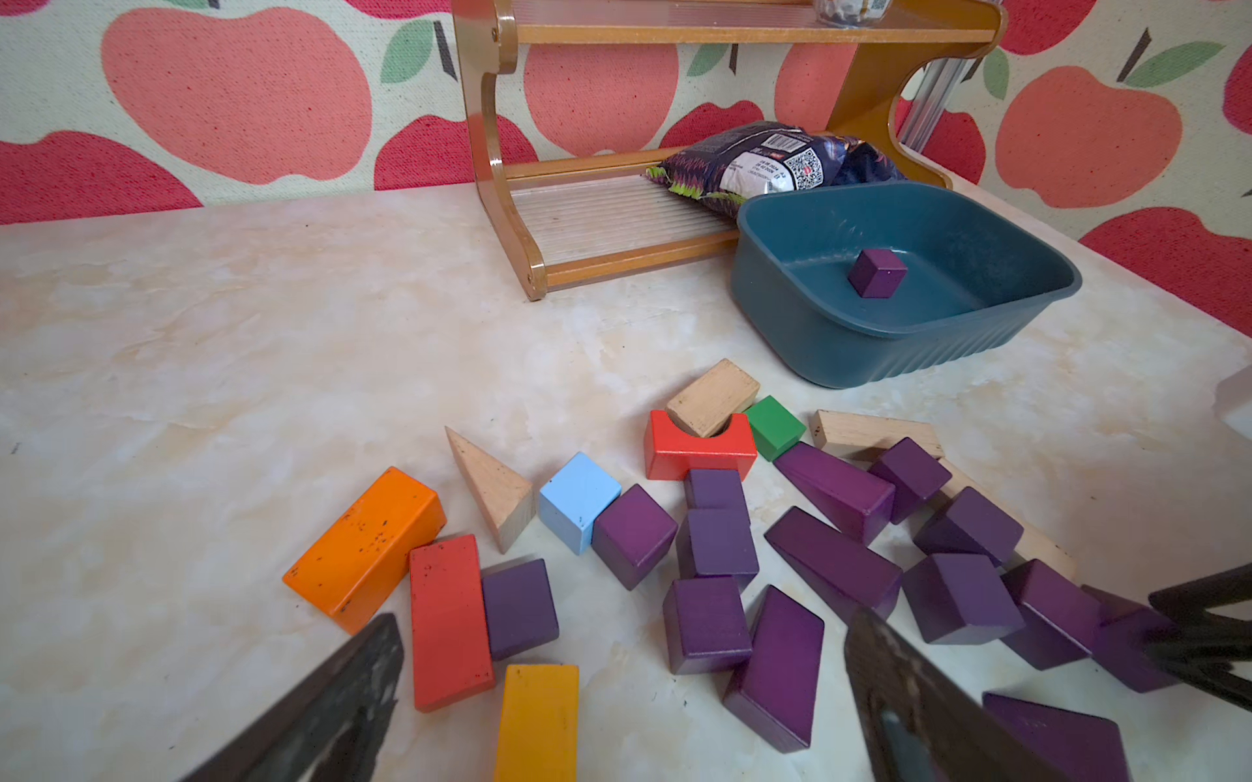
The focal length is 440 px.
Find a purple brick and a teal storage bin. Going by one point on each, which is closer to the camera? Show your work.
Purple brick: at (771, 691), depth: about 17.4 cm
Teal storage bin: at (984, 278), depth: about 36.7 cm
Comparison: 17.4 < 36.7
Answer: purple brick
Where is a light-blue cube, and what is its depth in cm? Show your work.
Position in the image: (580, 490)
Edges: (552, 530), (605, 472)
Apparent size = sqrt((605 - 552)^2 + (530 - 472)^2) = 79 px
Actual size: about 3.8 cm
Distance = focal length * actual size / apparent size = 440 * 3.8 / 79 = 21.2 cm
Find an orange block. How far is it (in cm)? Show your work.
Position in the image: (354, 565)
Edges: (338, 520), (404, 573)
Apparent size = sqrt((404 - 338)^2 + (573 - 520)^2) = 85 px
Actual size: about 3.7 cm
Distance = focal length * actual size / apparent size = 440 * 3.7 / 85 = 19.2 cm
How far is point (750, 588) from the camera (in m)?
0.220
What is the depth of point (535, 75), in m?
0.465
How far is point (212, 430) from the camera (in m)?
0.249
